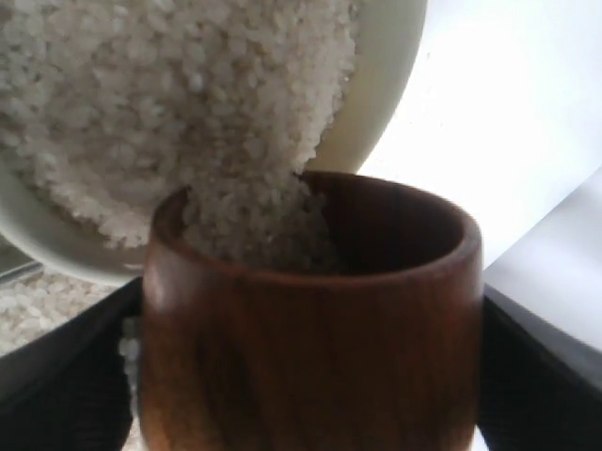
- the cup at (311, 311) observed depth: 0.07 m
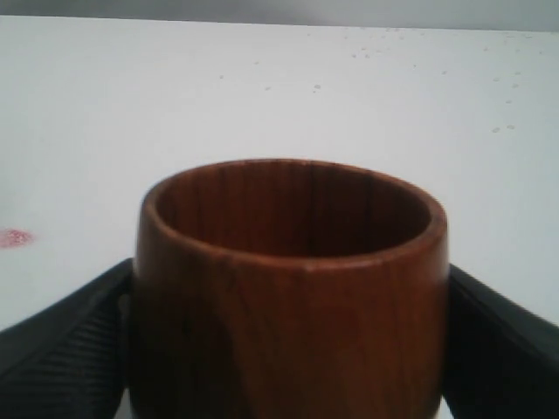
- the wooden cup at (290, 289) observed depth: 0.07 m
